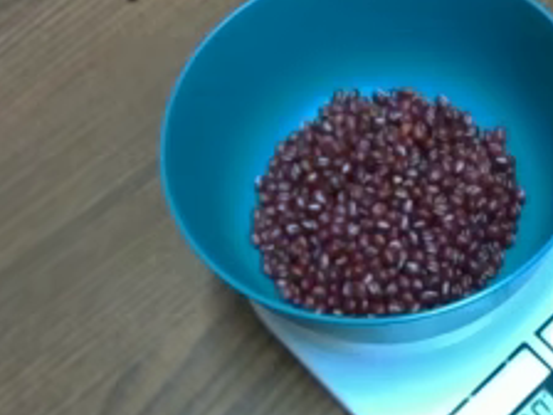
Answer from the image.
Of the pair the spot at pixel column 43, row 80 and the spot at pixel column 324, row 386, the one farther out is the spot at pixel column 43, row 80.
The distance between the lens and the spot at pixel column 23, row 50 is 20.3 inches.
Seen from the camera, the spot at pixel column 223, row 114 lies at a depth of 14.0 inches.
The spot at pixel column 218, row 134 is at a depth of 14.0 inches.
